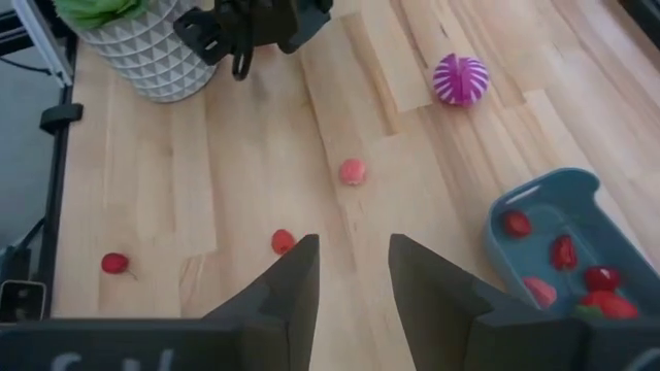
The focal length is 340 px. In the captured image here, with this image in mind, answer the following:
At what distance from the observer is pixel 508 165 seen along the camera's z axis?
34.8 centimetres

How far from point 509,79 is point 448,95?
0.09 meters

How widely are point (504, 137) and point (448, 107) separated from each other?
6.9 centimetres

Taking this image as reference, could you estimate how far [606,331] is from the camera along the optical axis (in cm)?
3.5

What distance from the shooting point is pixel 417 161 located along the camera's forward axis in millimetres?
364

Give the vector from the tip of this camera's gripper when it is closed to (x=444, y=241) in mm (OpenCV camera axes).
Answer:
(105, 34, 219)

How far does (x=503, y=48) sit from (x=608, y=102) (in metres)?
0.13

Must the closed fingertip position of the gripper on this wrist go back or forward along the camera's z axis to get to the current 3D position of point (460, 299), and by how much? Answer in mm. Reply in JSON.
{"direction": "back", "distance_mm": 45}

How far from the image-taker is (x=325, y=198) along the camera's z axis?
0.36m

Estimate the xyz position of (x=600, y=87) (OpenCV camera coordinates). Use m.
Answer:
(0.302, -0.112, 0.366)

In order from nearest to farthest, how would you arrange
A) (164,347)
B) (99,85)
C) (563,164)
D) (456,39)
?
(164,347) < (563,164) < (456,39) < (99,85)

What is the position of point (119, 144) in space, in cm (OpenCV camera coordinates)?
(-27.3, -5.7, 43.5)

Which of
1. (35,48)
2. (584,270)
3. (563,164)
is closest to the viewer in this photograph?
(584,270)

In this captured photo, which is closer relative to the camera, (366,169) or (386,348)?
(386,348)

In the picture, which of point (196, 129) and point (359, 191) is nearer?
point (359, 191)

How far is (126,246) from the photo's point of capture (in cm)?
37.7

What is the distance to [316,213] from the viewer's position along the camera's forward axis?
0.36 metres

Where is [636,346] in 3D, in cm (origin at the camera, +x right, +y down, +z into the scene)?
(3.3, 1.7, 3.5)

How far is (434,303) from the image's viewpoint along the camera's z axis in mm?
73

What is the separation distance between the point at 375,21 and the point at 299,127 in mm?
188

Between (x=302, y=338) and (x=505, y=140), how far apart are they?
35.8cm

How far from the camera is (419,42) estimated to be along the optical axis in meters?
0.42

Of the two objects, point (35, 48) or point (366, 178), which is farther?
point (35, 48)

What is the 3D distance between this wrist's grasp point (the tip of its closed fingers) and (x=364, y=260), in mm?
231

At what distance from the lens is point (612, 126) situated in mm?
347

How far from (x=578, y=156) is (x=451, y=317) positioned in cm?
36.6

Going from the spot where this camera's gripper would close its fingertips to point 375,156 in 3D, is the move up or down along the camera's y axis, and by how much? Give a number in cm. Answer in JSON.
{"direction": "up", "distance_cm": 5.4}
